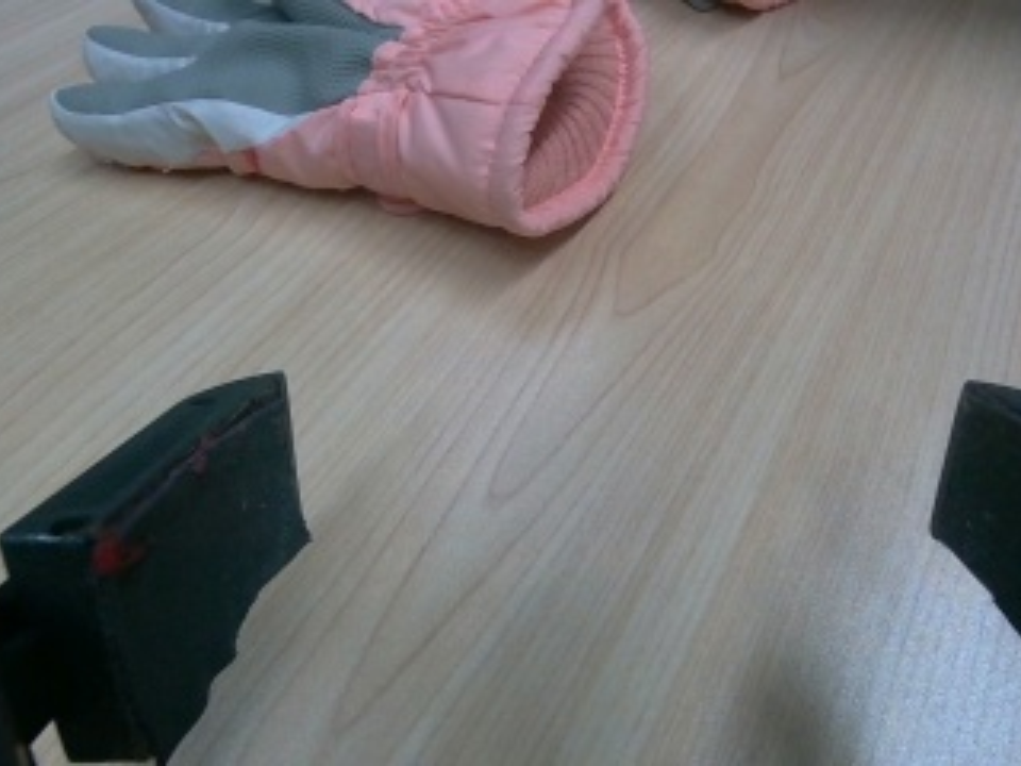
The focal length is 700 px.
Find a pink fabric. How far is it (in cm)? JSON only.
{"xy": [483, 132], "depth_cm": 17.0}
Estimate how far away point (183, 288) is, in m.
0.20
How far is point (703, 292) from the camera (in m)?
0.18
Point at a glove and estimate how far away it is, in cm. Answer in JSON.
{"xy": [454, 103], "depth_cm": 17.4}
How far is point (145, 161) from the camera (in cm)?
22.8
